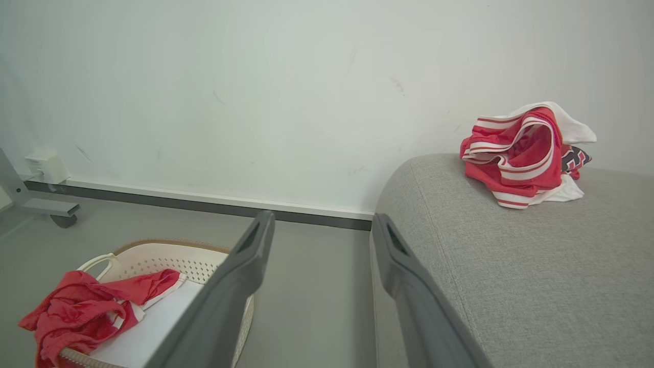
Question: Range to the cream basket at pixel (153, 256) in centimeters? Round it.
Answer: 52 centimeters, roughly.

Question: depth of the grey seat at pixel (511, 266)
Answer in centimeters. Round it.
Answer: Its depth is about 25 centimeters.

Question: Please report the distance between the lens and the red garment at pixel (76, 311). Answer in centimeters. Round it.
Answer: 37 centimeters.

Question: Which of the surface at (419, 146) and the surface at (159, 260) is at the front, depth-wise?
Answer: The surface at (159, 260), I think.

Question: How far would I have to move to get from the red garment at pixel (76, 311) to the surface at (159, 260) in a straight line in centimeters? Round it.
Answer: That's roughly 17 centimeters.

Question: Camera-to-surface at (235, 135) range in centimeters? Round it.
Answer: Its depth is about 65 centimeters.

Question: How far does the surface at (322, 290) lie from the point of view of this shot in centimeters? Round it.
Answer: 61 centimeters, roughly.

